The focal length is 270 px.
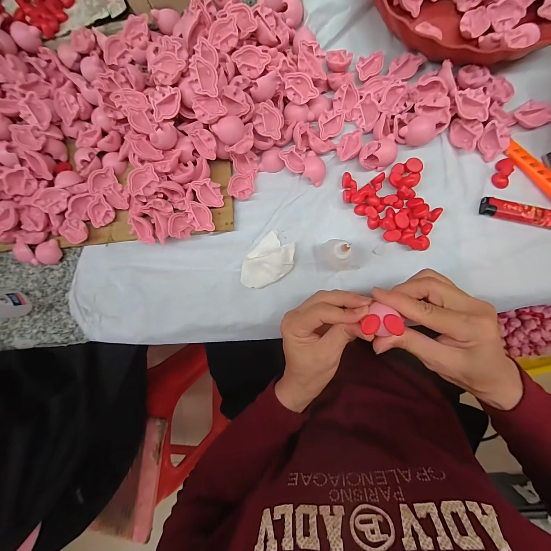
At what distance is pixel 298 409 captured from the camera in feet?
0.964

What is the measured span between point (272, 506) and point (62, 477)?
0.356 m

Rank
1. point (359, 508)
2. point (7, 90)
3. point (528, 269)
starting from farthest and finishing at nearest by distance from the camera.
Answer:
point (7, 90), point (528, 269), point (359, 508)

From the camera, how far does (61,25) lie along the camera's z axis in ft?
1.038

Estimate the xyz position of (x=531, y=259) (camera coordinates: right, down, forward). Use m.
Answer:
(0.267, -0.018, 0.284)

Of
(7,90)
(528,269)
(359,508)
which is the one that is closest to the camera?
(359,508)

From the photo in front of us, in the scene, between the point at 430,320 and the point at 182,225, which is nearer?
the point at 430,320

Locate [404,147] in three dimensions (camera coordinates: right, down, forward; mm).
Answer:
(144, -145, 300)

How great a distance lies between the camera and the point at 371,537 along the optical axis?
0.631 ft

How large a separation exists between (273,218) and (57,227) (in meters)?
0.257

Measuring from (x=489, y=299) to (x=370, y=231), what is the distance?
142 millimetres

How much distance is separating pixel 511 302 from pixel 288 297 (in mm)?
234

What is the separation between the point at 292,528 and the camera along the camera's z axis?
203 millimetres

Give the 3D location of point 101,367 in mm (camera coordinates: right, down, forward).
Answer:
(-272, 141, 436)

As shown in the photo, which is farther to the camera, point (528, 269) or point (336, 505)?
point (528, 269)

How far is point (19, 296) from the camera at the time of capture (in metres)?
0.340

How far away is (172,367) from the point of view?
69.2 cm

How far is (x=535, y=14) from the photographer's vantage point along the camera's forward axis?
10.84 inches

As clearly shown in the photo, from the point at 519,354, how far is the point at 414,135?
3.133 ft

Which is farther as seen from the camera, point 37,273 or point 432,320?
point 37,273

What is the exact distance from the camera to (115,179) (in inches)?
12.69

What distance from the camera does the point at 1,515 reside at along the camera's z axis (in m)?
0.356

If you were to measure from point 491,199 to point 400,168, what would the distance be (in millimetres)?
97
